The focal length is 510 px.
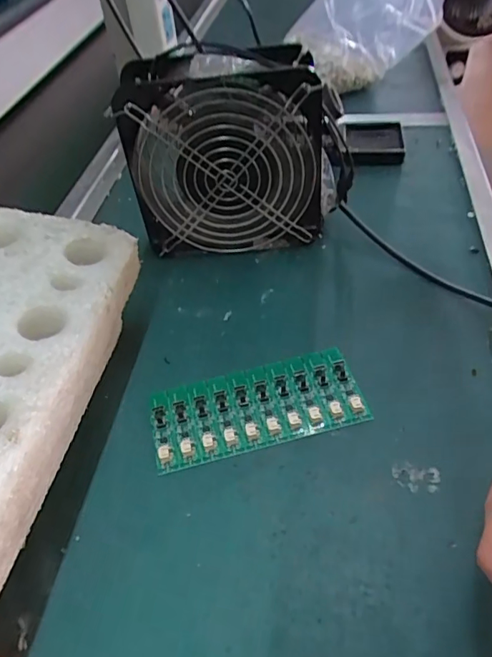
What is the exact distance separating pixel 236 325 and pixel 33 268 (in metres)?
0.153

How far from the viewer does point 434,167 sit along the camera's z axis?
1.780 ft

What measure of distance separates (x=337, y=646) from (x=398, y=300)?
25.6cm

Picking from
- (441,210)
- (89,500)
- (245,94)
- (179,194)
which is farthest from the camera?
(441,210)

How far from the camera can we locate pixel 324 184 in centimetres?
43.3

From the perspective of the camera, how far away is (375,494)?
28.9cm

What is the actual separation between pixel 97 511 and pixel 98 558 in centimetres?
2.8

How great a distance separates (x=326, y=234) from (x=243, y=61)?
0.158 m

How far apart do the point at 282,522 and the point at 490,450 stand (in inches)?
5.05

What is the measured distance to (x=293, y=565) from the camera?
0.265 meters

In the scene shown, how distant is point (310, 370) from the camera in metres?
0.346

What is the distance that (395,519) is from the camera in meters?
0.278

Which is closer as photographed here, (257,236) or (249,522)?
(249,522)

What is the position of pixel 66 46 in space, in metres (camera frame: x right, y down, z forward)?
(-0.203, -0.320, 0.573)

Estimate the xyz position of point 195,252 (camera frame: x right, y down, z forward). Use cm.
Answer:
(-4.6, -6.8, 45.6)

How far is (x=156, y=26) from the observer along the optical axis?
0.542m

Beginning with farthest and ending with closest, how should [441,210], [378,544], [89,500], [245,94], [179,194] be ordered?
[441,210] > [179,194] > [245,94] > [89,500] > [378,544]

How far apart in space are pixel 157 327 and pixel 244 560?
194 millimetres

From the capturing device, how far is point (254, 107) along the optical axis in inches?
14.19

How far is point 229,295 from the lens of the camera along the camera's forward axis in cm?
41.4

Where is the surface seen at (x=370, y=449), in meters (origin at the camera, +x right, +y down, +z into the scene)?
(0.076, 0.074, 0.309)

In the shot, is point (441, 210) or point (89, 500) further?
point (441, 210)

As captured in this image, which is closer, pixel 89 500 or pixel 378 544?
pixel 378 544
